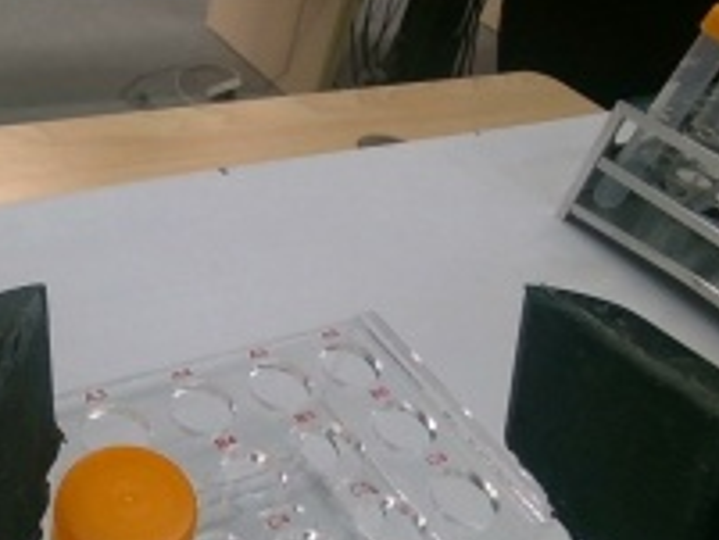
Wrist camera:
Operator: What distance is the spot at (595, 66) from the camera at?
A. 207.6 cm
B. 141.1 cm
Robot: B
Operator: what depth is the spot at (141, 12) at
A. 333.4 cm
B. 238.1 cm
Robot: B
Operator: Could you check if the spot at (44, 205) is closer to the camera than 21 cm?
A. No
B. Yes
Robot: A
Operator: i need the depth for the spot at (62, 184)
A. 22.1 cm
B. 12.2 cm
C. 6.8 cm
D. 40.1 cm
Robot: D
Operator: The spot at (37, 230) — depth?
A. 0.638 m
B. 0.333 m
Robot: B
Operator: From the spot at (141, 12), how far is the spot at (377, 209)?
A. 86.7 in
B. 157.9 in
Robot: A
